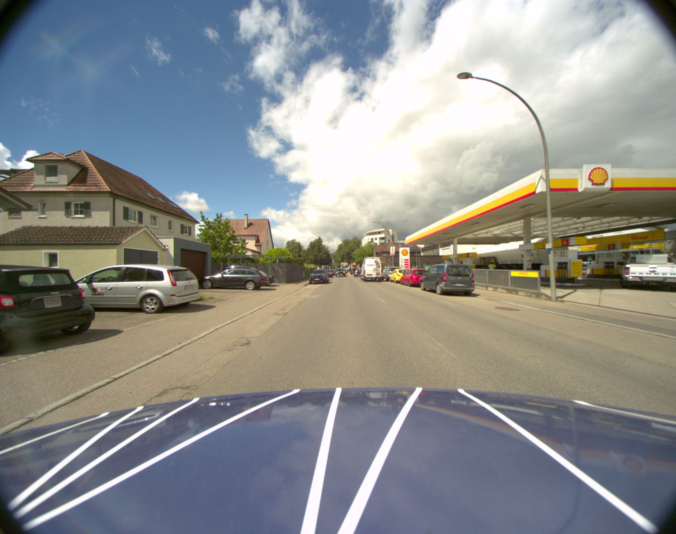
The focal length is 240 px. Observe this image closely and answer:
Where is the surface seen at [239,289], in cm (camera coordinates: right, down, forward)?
(-723, 142, 1719)

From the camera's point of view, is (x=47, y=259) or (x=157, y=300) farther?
(x=47, y=259)

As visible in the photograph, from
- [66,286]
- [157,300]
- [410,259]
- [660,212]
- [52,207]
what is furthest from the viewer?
[410,259]

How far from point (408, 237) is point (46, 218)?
119 feet

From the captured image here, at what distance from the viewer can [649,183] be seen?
11.2 meters

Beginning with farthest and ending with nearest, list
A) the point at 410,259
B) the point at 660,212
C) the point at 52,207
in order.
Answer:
the point at 410,259
the point at 52,207
the point at 660,212

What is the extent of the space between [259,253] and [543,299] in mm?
37116

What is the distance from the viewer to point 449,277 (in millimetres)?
12653

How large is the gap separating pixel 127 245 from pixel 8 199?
4.71 metres

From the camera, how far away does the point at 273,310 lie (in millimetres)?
9771

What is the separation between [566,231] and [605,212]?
1013 centimetres

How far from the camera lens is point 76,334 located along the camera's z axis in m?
5.31

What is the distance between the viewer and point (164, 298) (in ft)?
25.0

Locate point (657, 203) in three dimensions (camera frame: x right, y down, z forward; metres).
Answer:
(18.45, -3.83, 13.77)

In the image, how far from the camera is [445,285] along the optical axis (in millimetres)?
12597

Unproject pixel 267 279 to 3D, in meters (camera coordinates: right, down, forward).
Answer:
(-4.94, 0.68, 16.34)

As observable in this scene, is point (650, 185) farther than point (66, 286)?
Yes

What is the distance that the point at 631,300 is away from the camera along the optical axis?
1027 cm

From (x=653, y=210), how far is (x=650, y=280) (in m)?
7.58

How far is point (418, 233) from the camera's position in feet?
96.5

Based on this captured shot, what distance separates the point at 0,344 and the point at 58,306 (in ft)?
3.49

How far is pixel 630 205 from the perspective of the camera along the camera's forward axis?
46.8ft

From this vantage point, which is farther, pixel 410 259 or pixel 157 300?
pixel 410 259
